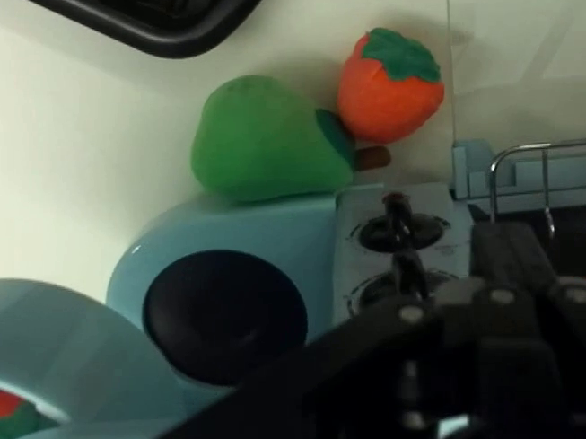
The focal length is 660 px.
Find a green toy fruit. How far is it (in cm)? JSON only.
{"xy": [271, 152], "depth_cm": 30.7}
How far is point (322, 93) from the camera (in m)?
0.356
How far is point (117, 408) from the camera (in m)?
0.203
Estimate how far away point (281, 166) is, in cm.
31.0
